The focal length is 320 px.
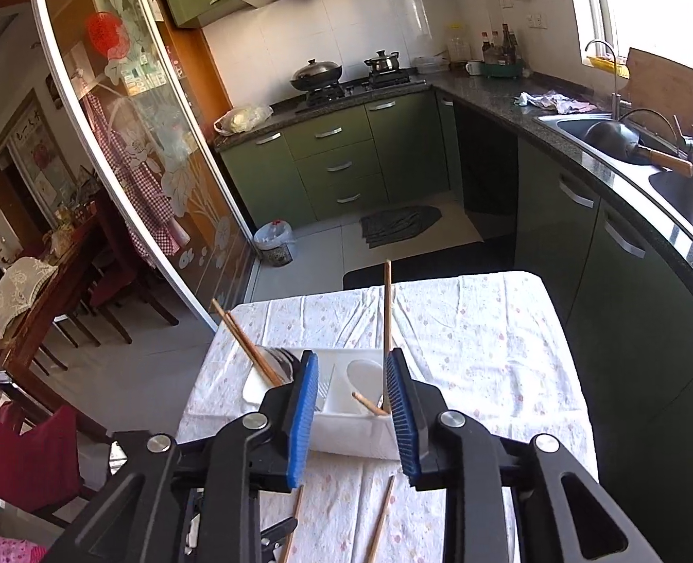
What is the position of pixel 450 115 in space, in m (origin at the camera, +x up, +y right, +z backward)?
(0.835, 0.521, -1.378)

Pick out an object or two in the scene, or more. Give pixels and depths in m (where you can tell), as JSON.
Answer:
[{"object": "caddy", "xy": [341, 426], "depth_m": 0.251}, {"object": "single upright chopstick", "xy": [386, 305]}]

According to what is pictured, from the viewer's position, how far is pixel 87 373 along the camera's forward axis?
175.5cm

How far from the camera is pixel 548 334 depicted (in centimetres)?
38.4

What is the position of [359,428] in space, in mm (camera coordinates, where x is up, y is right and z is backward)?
(-123, 10, -247)

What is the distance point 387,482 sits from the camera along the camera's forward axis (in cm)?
31.3

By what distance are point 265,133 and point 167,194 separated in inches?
27.78

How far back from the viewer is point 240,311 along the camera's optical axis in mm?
612

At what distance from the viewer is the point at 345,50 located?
1.752 meters

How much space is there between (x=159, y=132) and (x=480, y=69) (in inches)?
68.44

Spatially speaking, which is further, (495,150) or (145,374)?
(145,374)

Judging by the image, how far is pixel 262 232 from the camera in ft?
6.459

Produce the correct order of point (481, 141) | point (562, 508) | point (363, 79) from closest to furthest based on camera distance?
point (562, 508)
point (481, 141)
point (363, 79)

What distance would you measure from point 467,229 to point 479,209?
26.9 centimetres

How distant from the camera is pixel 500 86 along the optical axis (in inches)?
45.77

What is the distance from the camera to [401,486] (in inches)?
12.04

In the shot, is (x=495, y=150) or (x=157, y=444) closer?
(x=157, y=444)

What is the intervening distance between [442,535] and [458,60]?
7.894 ft
